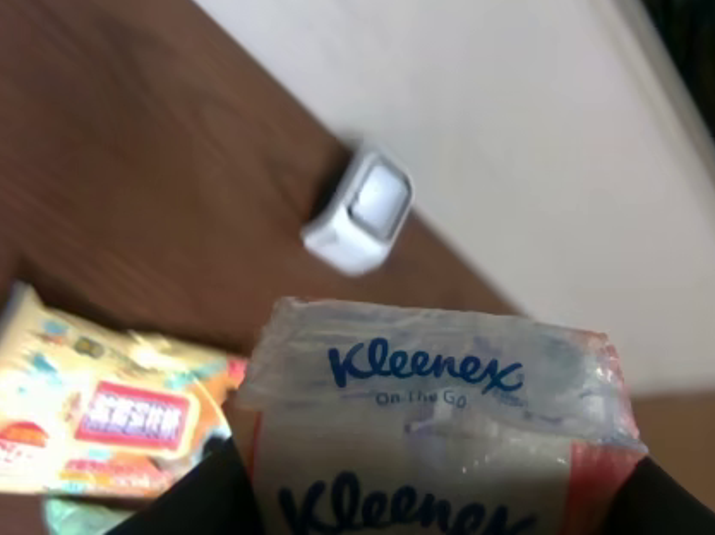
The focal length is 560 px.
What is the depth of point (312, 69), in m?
0.638
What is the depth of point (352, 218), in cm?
61.3
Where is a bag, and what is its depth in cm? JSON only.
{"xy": [436, 420], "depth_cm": 6.5}
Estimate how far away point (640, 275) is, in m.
0.823
